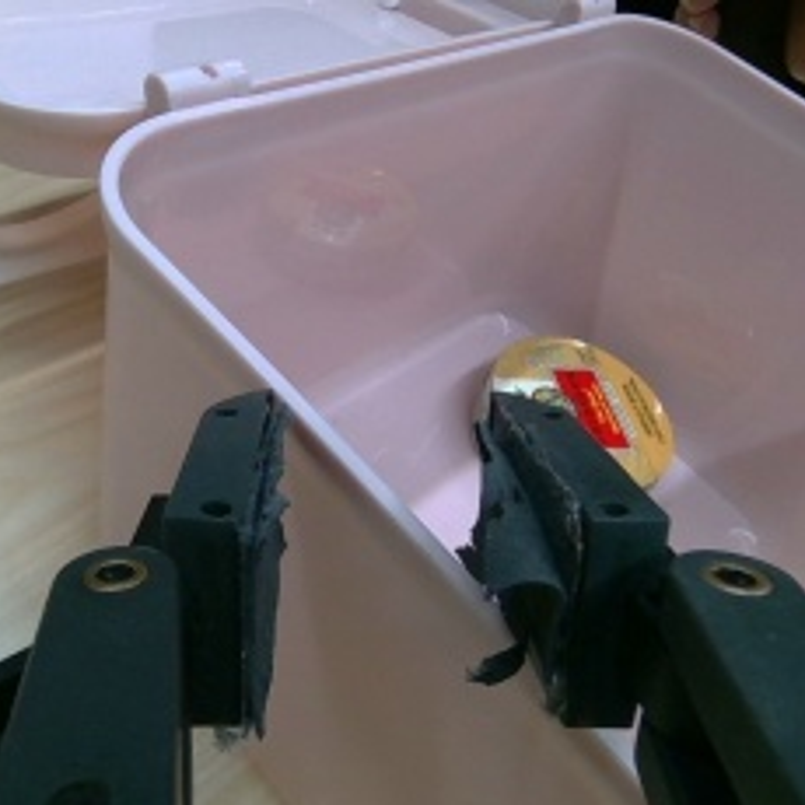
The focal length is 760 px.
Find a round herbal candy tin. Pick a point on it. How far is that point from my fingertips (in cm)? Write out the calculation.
Where the fingertips would meet: pixel (382, 470), depth: about 11.4 cm
Round herbal candy tin: pixel (561, 372), depth: about 27.9 cm
Ahead = object depth - fingertip depth = 27.9 - 11.4 = 16.5 cm
Right of the fingertips: about 8.0 cm
Down from the fingertips: about -2.5 cm
Straight-line distance = sqrt(ahead^2 + right^2 + down^2) = sqrt(16.5^2 + 8.0^2 + (-2.5)^2) = 18.5 cm
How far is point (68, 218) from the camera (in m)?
0.258
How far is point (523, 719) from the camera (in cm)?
8.2
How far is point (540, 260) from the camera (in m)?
0.294
